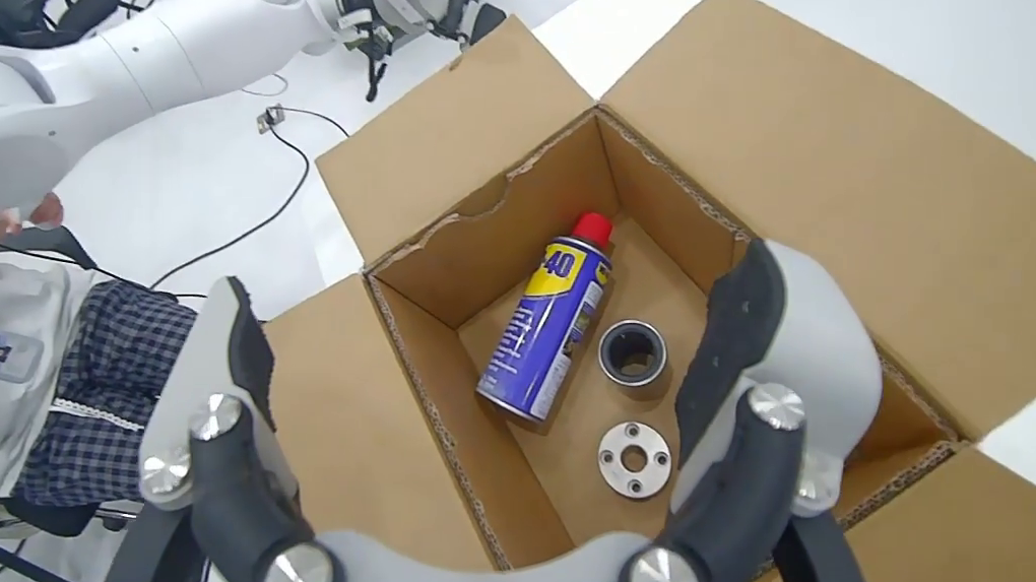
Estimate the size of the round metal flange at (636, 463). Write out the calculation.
Physical span ≈ 5.9 cm
Edge pixels: (617, 425), (652, 494)
Apparent span = √((652 − 617)² + (494 − 425)²) = 77 px
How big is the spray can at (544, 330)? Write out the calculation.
Physical span ≈ 19.0 cm
Edge pixels: (507, 410), (599, 214)
Apparent span = √((599 − 507)² + (410 − 214)²) = 217 px
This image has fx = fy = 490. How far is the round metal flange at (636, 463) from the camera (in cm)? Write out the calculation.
Depth = focal length × physical span ÷ apparent span = 490 × 5.9 ÷ 77 = 37.5 cm
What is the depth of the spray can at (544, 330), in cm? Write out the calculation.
Depth = focal length × physical span ÷ apparent span = 490 × 19.0 ÷ 217 = 42.9 cm
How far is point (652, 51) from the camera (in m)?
0.364
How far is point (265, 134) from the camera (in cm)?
184.0
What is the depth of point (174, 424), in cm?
8.3
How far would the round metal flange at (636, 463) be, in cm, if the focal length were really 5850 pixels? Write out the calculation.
Depth = focal length × physical span ÷ apparent span = 5850 × 5.9 ÷ 77 = 448.2 cm
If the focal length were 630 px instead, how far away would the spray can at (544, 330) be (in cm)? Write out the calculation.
Depth = focal length × physical span ÷ apparent span = 630 × 19.0 ÷ 217 = 55.2 cm
